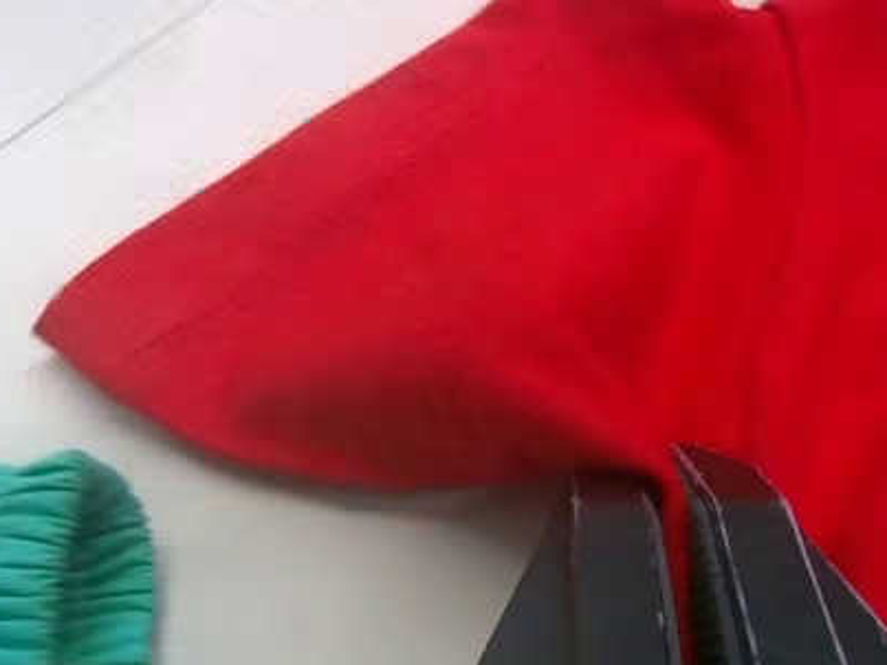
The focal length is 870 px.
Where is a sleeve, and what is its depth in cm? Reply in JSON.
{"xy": [421, 208], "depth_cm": 12.5}
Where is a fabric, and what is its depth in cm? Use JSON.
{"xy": [1, 580], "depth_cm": 9.3}
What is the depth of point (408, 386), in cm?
9.4
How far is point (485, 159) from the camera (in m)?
0.13
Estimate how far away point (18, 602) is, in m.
0.09
